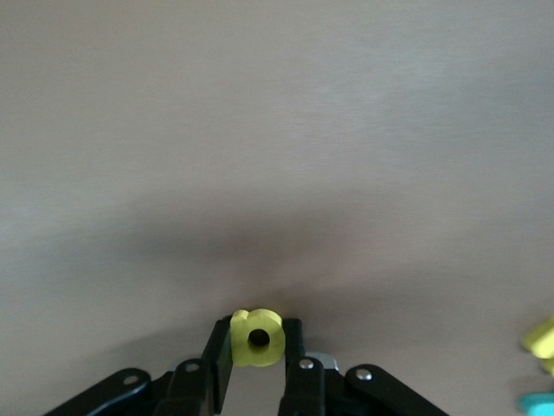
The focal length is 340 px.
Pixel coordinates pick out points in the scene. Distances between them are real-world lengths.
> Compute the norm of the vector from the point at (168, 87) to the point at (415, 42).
Estimated: 10.7 centimeters.
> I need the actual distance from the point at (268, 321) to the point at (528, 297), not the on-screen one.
My estimate is 11.9 centimeters.
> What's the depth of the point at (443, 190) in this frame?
Around 14.7 centimeters.
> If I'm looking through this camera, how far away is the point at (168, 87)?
Around 14.5 centimeters.
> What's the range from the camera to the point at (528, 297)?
15.1 centimeters or so.
